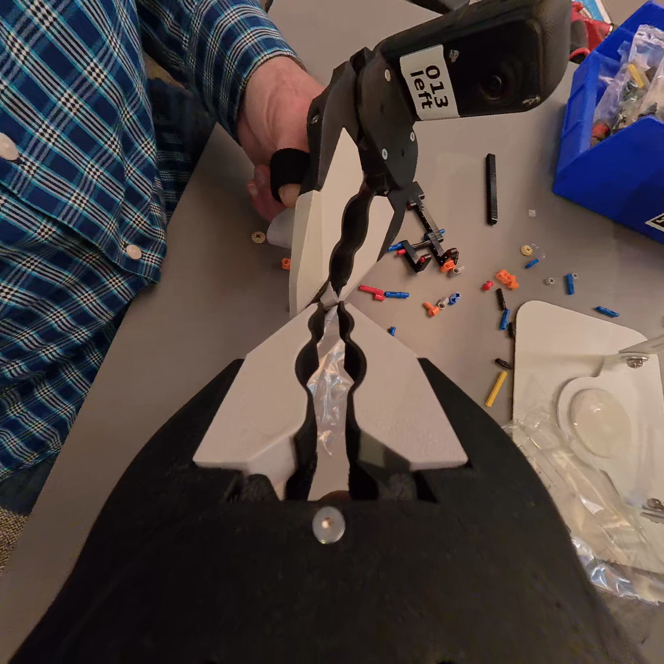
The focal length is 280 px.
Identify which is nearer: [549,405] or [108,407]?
[108,407]

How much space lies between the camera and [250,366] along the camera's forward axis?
0.298 feet

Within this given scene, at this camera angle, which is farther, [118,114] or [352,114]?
[118,114]

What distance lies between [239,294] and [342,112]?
162 millimetres

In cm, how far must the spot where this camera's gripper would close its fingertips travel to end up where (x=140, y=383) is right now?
17.5

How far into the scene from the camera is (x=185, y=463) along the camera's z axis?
6.3 centimetres

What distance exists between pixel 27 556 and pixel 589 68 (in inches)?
28.74

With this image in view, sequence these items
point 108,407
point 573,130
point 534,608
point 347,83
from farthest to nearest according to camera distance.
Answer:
point 573,130 > point 108,407 > point 347,83 > point 534,608

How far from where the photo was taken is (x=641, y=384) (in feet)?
0.948

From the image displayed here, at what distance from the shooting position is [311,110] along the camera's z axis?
143 millimetres

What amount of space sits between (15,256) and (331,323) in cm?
20.7

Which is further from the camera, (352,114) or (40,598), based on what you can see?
(40,598)

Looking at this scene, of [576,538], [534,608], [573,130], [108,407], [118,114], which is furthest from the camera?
[573,130]

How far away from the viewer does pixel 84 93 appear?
154mm

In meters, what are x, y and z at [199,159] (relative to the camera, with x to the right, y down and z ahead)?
(-0.136, -0.176, 0.285)

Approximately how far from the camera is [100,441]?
0.672ft

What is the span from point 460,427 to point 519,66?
16.6cm

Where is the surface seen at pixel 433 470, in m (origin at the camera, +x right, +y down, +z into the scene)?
(0.023, 0.031, 0.062)

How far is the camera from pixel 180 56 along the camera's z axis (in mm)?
223

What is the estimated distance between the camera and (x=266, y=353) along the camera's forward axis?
0.096 m

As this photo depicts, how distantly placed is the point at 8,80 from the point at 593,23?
80.0 centimetres

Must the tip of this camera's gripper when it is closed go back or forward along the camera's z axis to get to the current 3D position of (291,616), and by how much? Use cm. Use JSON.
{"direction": "back", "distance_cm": 11.3}

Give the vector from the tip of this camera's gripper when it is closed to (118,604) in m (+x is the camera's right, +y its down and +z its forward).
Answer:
(-0.032, 0.054, -0.112)

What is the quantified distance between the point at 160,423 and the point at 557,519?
240 mm

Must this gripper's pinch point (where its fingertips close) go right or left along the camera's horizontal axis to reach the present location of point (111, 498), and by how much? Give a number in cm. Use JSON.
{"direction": "left", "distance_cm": 4.5}

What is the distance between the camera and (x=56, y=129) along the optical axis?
0.146 metres

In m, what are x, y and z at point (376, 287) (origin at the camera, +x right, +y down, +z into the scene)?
(0.045, -0.045, 0.278)
